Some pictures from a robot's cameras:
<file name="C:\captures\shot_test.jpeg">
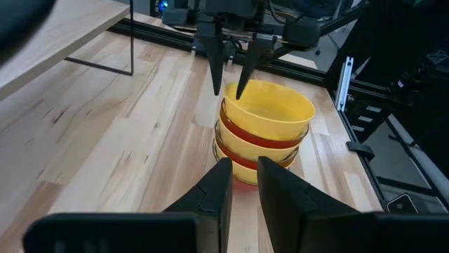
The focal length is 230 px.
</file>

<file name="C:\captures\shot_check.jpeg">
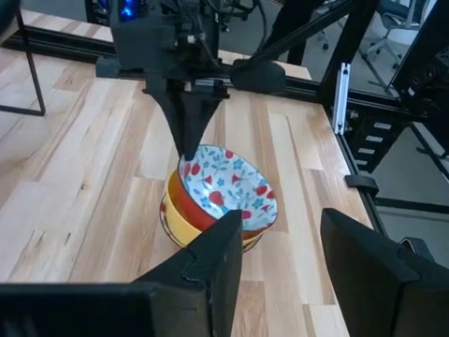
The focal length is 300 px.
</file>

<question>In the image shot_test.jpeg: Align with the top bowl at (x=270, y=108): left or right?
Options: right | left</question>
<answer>right</answer>
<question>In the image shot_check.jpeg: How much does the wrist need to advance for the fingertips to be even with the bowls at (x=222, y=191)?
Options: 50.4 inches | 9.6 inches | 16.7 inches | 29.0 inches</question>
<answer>9.6 inches</answer>
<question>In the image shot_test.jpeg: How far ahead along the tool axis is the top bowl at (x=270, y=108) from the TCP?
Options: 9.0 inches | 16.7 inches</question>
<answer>9.0 inches</answer>
